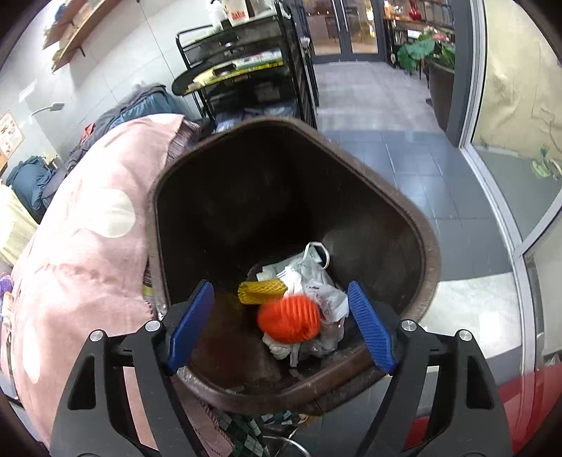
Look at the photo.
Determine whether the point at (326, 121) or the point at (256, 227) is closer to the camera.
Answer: the point at (256, 227)
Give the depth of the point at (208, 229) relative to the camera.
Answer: ~34.0 cm
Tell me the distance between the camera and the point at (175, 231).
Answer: ~23.6 cm
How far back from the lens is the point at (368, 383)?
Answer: ~9.5 cm
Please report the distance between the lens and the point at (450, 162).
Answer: ~96.8 cm
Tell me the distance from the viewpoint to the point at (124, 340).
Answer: ~6.1 cm
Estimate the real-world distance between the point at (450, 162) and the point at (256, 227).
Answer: ~127.0 cm
